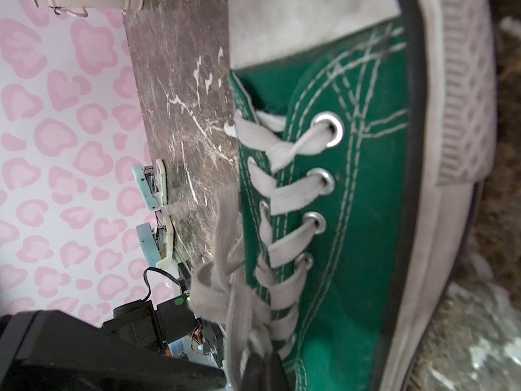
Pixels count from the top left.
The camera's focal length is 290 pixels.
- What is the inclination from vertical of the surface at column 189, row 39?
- ~90°
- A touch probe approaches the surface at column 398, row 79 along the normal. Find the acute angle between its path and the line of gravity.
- ~36°
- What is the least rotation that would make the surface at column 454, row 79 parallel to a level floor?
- ~61°
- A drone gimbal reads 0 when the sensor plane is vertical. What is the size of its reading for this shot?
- ~27°
